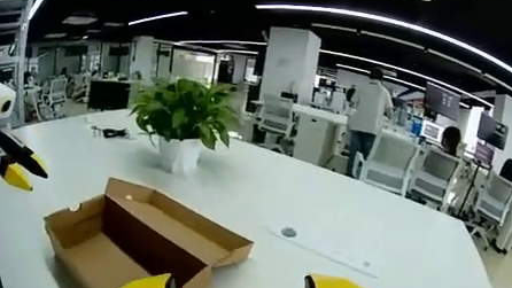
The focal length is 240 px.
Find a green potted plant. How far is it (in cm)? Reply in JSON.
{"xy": [188, 113], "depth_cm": 72.7}
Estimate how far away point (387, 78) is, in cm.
519.6
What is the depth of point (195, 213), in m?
0.541
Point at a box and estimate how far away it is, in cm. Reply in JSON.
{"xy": [130, 233], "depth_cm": 43.2}
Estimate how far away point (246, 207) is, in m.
0.679
